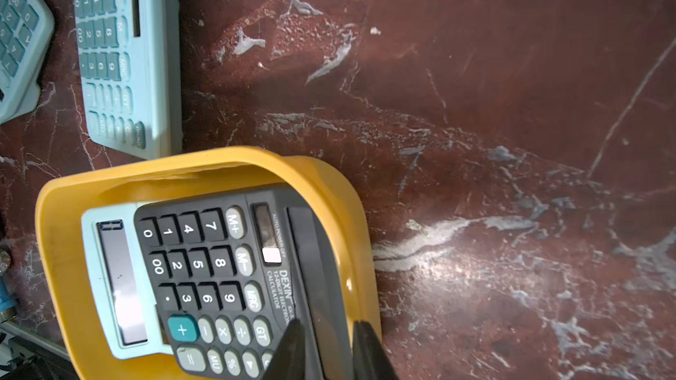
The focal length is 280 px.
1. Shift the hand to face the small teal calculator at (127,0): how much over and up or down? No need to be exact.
left 13 centimetres / up 11 centimetres
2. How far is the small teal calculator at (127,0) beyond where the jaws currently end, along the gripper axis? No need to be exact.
15 centimetres
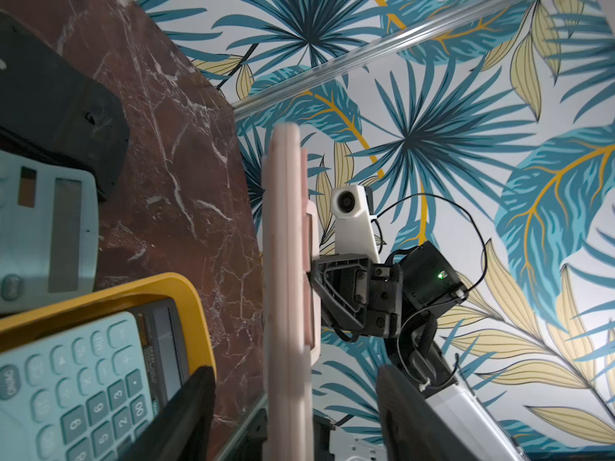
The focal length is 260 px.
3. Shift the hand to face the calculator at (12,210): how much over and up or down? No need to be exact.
left 22 centimetres / up 1 centimetre
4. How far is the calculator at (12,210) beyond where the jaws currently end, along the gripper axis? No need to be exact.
13 centimetres
